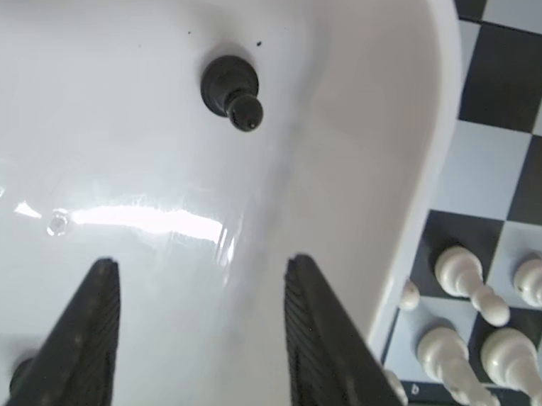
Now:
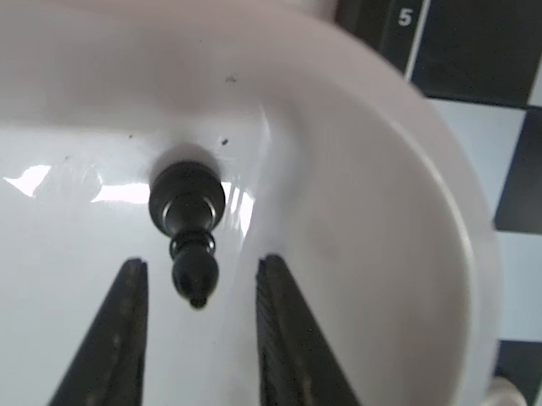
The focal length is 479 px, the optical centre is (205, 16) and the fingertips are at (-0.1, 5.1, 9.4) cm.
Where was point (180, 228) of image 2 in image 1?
[230, 90]
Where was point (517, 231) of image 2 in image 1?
[472, 121]
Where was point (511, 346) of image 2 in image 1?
[469, 221]
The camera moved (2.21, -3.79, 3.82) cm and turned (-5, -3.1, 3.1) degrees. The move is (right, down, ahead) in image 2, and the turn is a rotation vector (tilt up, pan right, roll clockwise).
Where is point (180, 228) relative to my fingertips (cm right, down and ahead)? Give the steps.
Same point in image 1: (230, 90)
Lens distortion: small
With the camera's turn undone = (230, 90) rotated by (5, 3.1, -3.1) degrees = (259, 46)
Shift in y = 46 - 228 = -182 px
Pixels from centre = 46 - 16 = 30 px
Depth = (focal length * move down - pixels from centre * move ahead) / shift = (479 * (-3.79) - 30 * 3.82) / (-182) = (-1815.41 - 114.6) / (-182) = -1930.01 / (-182) = 10.6 cm
Right of the camera ~ -0.6 cm
Down from the camera ~ 4.4 cm
Offset = (right, down, depth) - fingertips = (-0.6, 4.4, 10.6) - (-0.1, 5.1, 9.4) = (-0.5, -0.7, 1.2) cm
Between the fingers? maybe
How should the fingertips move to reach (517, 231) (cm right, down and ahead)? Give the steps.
Same point in image 1: (472, 121)
Lens distortion: small
With the camera's turn undone = (472, 121) rotated by (5, 3.1, -3.1) degrees = (507, 65)
Shift in y = 65 - 231 = -166 px
Pixels from centre = 65 - 16 = 49 px
Depth = (focal length * move down - pixels from centre * move ahead) / shift = (479 * (-3.79) - 49 * 3.82) / (-166) = (-1815.41 - 187.18) / (-166) = -2002.59 / (-166) = 12.1 cm
Right of the camera ~ 7.9 cm
Down from the camera ~ 5.1 cm
Offset = (right, down, depth) - fingertips = (7.9, 5.1, 12.1) - (-0.1, 5.1, 9.4) = (8.0, 0.0, 2.7) cm
Between the fingers? no
